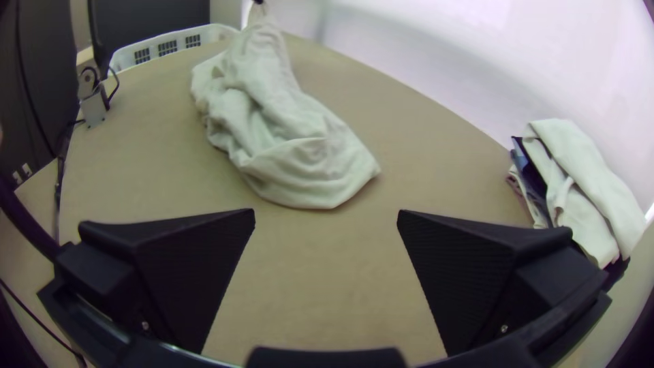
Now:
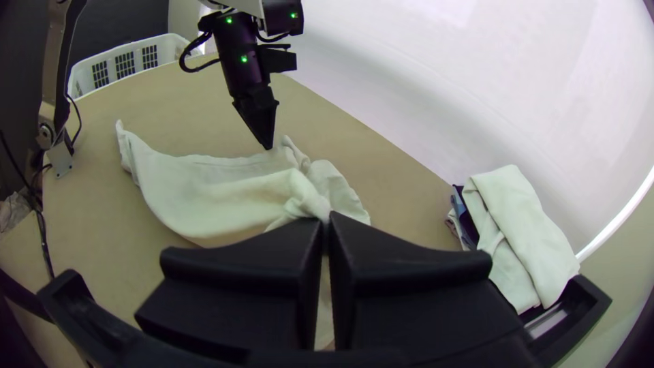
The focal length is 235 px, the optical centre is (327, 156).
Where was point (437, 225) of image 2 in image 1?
[498, 186]
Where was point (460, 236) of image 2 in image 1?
[525, 193]
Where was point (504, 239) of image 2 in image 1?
[574, 184]
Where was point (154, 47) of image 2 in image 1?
[198, 36]
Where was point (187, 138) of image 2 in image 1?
hidden
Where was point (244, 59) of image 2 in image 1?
out of view
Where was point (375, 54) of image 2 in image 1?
[418, 20]
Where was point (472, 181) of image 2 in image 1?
[531, 128]
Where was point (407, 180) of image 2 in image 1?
[463, 138]
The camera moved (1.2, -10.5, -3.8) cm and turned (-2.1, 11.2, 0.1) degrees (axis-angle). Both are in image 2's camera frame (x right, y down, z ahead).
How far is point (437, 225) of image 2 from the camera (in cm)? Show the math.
In image 1: (498, 186)
Lens distortion: too large to triangulate
Depth ≈ 41.6 cm
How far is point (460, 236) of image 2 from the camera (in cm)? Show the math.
In image 1: (525, 193)
Lens distortion: too large to triangulate
Depth ≈ 38.3 cm
